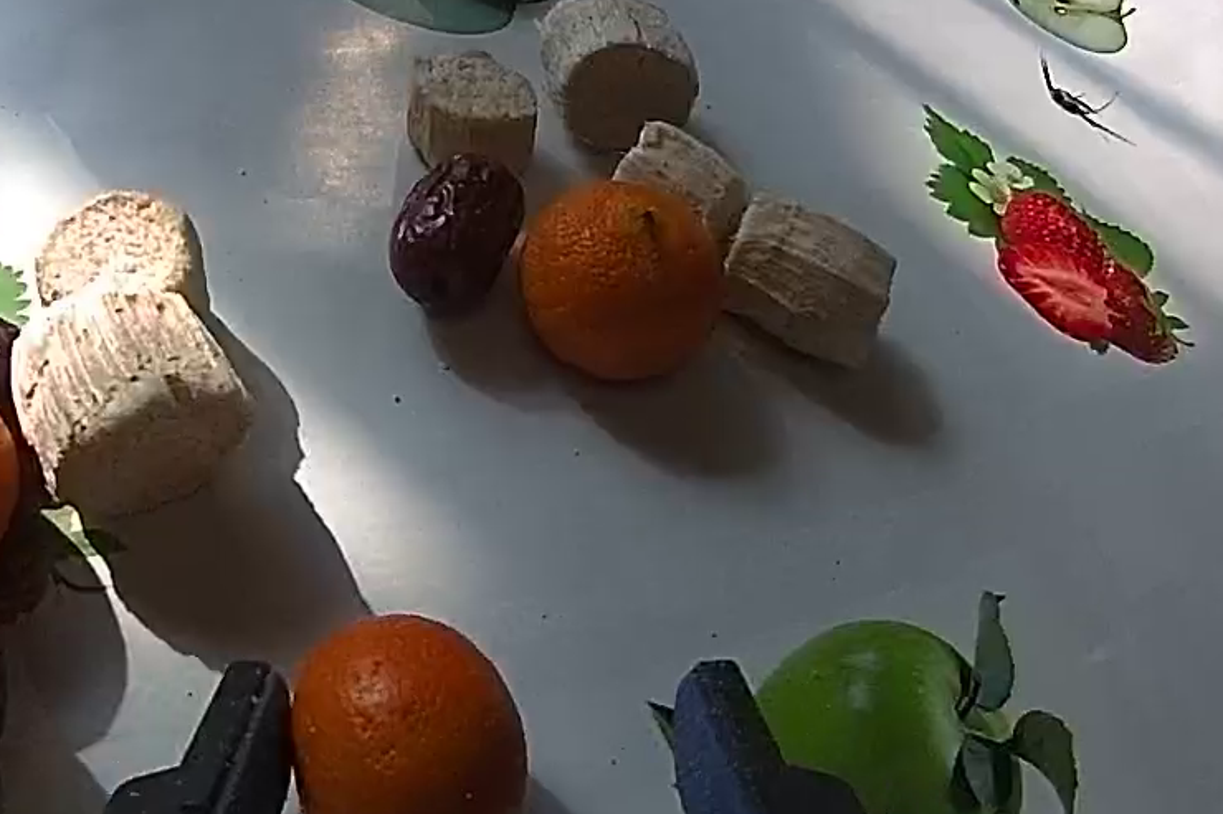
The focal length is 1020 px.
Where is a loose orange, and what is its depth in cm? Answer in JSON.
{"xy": [412, 748], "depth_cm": 10.4}
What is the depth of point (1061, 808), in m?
0.144
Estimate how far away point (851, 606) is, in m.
0.161
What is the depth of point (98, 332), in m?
0.131
